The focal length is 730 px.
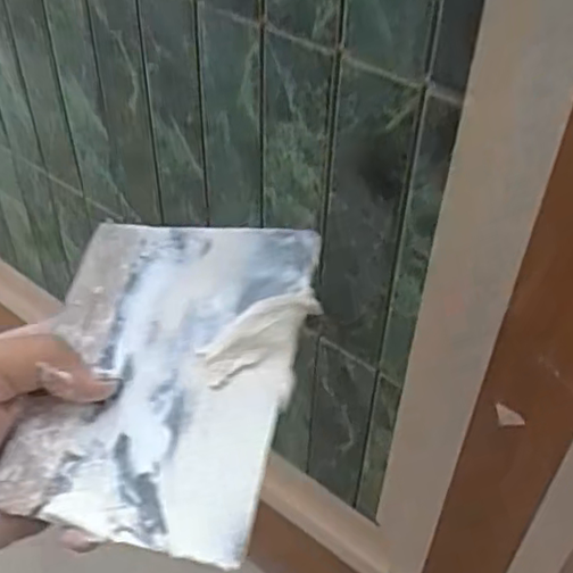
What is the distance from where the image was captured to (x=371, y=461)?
1.724 feet

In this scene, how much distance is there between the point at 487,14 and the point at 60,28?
307 millimetres

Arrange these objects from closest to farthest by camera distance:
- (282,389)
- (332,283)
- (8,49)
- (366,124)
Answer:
(282,389) → (366,124) → (332,283) → (8,49)

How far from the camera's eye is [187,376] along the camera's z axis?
0.930 feet

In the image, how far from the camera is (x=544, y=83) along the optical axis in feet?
0.925

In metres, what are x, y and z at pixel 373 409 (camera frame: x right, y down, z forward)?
(0.059, 0.084, 0.494)

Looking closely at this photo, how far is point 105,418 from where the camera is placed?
27.8 centimetres

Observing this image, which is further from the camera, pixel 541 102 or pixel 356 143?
pixel 356 143

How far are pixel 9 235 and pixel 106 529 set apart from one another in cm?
53.5

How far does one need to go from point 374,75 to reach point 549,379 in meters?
0.167

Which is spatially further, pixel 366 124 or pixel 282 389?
pixel 366 124

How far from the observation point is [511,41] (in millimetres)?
293

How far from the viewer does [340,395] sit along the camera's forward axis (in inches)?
20.06

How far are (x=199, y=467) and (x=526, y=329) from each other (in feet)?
0.564

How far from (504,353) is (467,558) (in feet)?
0.644

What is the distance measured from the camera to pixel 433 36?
0.318m

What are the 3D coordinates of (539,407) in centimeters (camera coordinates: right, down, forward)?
(12.7, 6.1, 36.5)

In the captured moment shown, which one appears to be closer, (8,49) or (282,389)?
(282,389)

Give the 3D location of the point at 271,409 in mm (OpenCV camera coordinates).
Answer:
(-6, 46, 273)

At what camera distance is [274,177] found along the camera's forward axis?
0.424 m

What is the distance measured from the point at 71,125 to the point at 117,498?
35.9cm

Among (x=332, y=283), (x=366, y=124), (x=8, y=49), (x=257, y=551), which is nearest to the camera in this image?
(x=366, y=124)

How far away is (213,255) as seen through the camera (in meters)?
0.316
